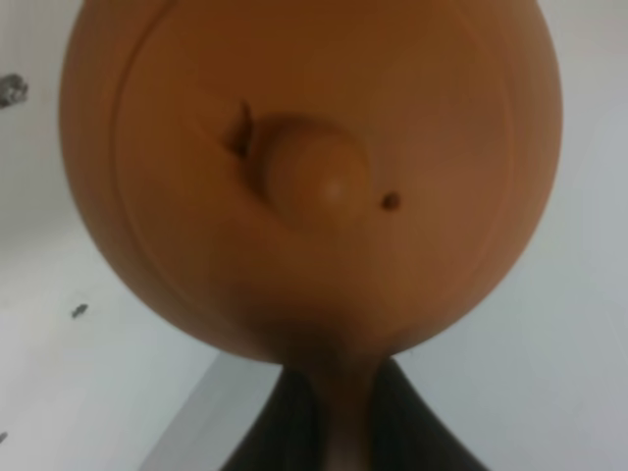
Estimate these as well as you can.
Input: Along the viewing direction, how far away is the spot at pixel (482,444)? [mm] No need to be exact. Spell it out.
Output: Four hundred twenty-one millimetres
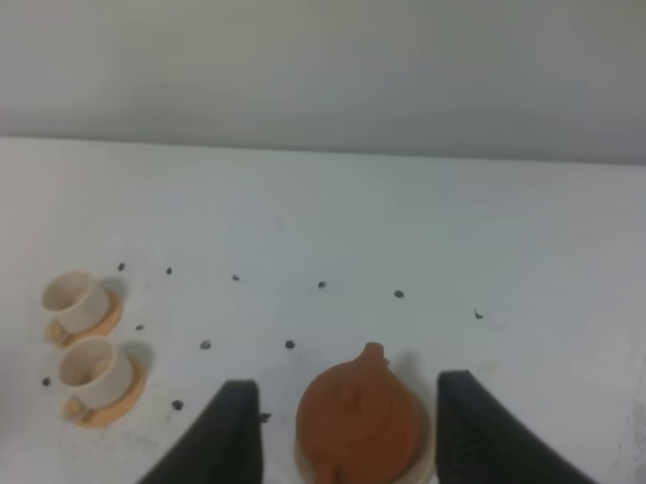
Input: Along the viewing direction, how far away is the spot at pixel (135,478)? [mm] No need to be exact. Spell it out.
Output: Five hundred two millimetres
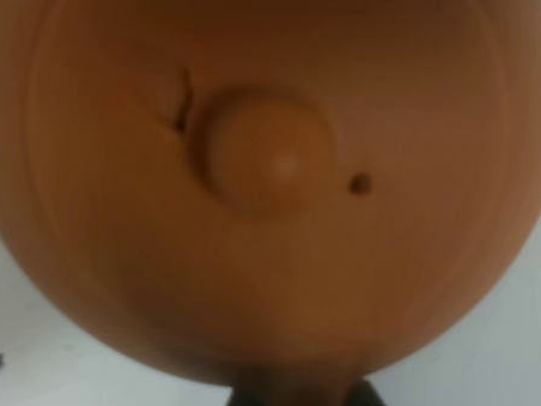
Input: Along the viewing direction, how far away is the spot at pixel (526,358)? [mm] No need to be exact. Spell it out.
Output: Four hundred nineteen millimetres
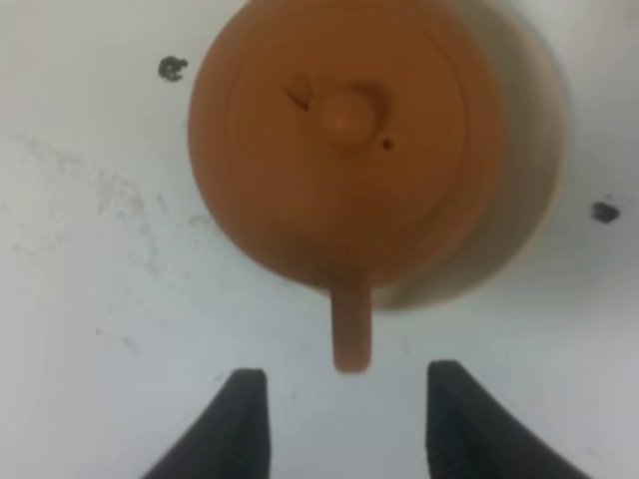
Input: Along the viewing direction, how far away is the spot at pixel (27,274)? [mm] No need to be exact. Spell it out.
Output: Two hundred thirty-one millimetres
